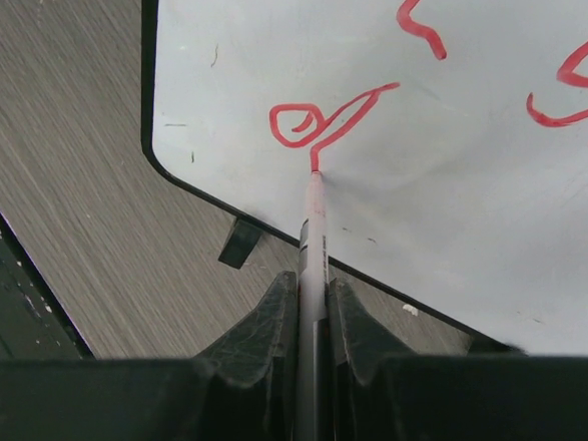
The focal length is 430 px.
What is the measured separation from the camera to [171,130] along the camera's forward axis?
206 mm

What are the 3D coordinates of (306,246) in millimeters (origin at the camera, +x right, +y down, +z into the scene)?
(5, 9, 154)

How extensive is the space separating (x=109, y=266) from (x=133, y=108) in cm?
9.5

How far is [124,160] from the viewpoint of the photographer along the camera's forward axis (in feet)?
0.864

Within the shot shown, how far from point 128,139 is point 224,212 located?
0.231 feet

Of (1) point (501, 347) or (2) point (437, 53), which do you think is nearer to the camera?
(2) point (437, 53)

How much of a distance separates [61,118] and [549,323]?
28.8 centimetres

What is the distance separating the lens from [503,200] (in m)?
0.158

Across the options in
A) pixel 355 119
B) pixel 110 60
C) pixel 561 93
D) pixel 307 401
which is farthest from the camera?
pixel 110 60

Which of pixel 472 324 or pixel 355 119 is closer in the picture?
pixel 355 119

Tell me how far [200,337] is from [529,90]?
0.224m

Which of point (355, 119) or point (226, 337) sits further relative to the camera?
point (355, 119)

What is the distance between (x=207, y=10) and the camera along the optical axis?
0.499ft

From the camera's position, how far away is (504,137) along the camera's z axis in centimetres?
13.9

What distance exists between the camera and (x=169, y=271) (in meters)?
0.268

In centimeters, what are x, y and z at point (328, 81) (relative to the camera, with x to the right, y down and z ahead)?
(1.2, -4.8, 15.2)

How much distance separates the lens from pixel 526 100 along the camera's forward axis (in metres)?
0.128

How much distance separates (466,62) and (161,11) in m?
0.107

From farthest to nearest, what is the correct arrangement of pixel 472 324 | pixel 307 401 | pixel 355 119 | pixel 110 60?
pixel 110 60 > pixel 472 324 > pixel 355 119 > pixel 307 401

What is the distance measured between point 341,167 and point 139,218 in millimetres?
143

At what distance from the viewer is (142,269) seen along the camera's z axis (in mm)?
270

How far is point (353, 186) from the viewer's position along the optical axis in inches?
7.31

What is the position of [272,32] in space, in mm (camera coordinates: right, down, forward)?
(-7, -63, 147)
